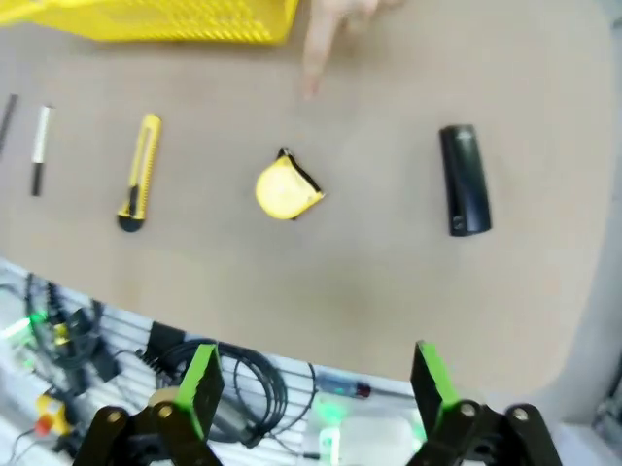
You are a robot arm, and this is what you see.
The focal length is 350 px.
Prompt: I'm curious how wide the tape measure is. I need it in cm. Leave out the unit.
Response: 5.8

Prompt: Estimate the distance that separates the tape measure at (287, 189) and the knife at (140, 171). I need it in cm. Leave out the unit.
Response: 18.5

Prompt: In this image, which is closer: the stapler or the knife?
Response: stapler

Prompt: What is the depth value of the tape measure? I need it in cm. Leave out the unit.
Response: 35.7

